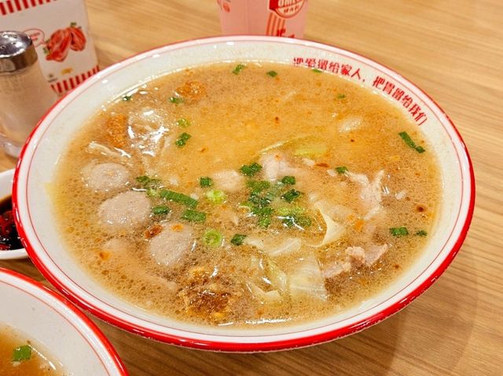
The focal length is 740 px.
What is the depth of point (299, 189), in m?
0.39
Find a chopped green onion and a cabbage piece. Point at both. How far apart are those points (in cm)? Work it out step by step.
Chopped green onion: at (178, 198), depth ≈ 38.8 cm
Cabbage piece: at (307, 279), depth ≈ 35.0 cm
Offset in the image plane ≈ 7.6 cm
Depth offset = 38.8 - 35.0 = 3.8 cm
Distance = sqrt(offset in the image plane^2 + depth offset^2) = sqrt(7.6^2 + 3.8^2) = 8.5 cm
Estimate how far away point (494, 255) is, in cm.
40.0
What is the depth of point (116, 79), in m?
0.45
